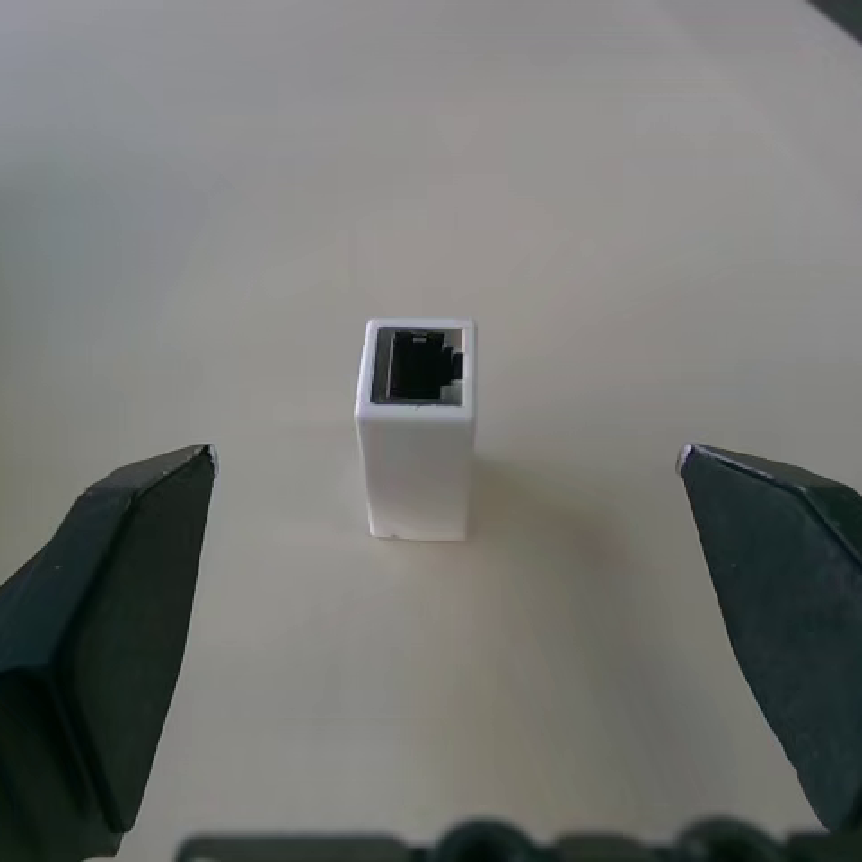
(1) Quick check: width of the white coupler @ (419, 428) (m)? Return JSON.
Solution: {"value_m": 0.019}
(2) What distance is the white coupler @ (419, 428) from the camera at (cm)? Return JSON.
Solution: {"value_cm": 11.5}
